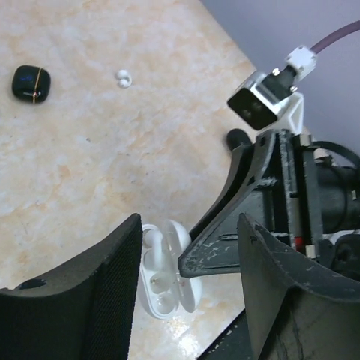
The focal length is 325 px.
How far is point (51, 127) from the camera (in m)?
0.425
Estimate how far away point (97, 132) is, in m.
0.448
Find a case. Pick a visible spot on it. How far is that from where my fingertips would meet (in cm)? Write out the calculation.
Where the fingertips would meet: at (190, 222), depth ~ 14.9 cm
Case: at (166, 279), depth ~ 22.5 cm
Forward = object depth - fingertip depth = 22.5 - 14.9 = 7.6 cm
Right of the fingertips ~ -1.7 cm
Down from the fingertips ~ 5.0 cm
Distance = sqrt(forward**2 + right**2 + down**2) = sqrt(7.6**2 + (-1.7)**2 + 5.0**2) = 9.3 cm
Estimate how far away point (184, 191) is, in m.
0.463
